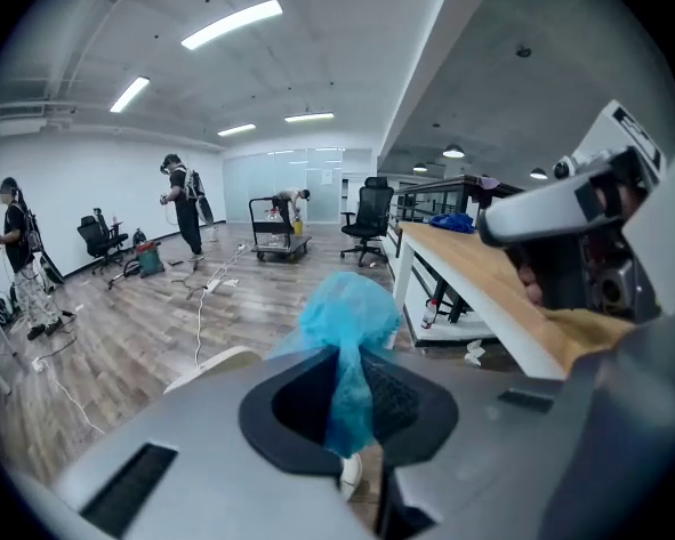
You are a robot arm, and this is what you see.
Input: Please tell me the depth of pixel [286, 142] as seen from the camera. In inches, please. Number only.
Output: 172.2
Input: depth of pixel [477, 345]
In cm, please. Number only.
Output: 91.5
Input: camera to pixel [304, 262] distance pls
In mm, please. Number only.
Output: 2241
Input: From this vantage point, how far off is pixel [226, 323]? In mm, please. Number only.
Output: 1115
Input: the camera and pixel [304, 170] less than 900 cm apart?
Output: yes
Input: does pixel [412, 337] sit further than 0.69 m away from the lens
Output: yes
